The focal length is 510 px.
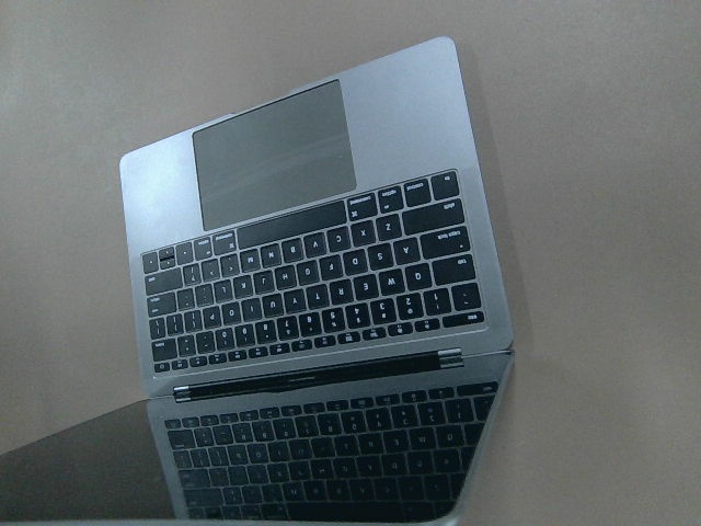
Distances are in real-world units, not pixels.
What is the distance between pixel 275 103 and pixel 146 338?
0.727 ft

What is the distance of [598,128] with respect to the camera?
1.010 ft

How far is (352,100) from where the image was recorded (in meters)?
0.36

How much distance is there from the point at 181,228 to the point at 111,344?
0.13 m

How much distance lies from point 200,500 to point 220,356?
231 mm

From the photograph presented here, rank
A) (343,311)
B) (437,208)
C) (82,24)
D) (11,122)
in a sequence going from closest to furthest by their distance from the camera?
(437,208)
(343,311)
(82,24)
(11,122)

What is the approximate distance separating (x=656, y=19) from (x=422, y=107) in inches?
5.75

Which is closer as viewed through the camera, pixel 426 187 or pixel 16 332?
pixel 426 187

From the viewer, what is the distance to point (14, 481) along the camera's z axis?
0.24 m

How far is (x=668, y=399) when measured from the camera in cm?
28.5

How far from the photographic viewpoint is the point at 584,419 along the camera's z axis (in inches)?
11.87

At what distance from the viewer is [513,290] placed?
0.32 metres

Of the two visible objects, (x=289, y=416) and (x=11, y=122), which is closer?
(x=289, y=416)

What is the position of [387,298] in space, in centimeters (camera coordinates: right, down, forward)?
(2.4, 2.5, 34.3)

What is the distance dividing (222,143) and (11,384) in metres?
0.33

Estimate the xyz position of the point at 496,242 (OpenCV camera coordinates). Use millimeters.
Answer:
(93, -12, 327)

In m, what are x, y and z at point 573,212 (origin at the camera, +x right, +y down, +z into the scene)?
(0.136, -0.030, 0.311)

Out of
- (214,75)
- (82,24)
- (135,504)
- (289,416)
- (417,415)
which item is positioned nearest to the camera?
(135,504)

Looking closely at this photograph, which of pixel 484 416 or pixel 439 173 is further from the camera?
pixel 439 173

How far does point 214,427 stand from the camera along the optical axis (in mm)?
267

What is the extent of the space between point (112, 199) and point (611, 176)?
40.7 cm

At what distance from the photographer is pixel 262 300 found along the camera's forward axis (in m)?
0.38

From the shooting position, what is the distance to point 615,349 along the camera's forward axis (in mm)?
298
